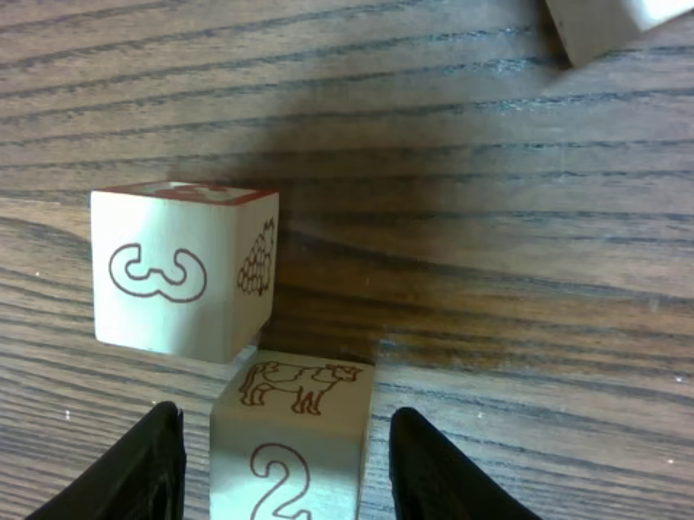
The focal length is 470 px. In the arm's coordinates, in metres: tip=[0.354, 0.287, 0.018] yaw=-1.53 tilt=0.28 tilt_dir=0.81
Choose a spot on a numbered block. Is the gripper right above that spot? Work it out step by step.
Numbered block: pixel (291, 410)
Going straight down, the gripper lands at: (296, 430)
Offset right in the picture ~ -0.001 m
Offset up in the picture ~ 0.005 m
Picture right, in the arm's axes = (cos(yaw), sin(yaw)) = (cos(-1.53), sin(-1.53)) = (0.041, -0.999)
Picture up, in the arm's axes = (-sin(yaw), cos(yaw)) = (0.999, 0.041)
Move = offset right * picture right + offset up * picture up = -0.001 * (0.041, -0.999) + 0.005 * (0.999, 0.041) = (0.005, 0.001) m
Target = tip + move = (0.354, 0.287) + (0.005, 0.001) = (0.359, 0.288) m
Distance to move = sqrt(0.005**2 + 0.001**2) = 0.005 m
Lined up (within 0.02 m)? 0.005 < 0.02, so yes
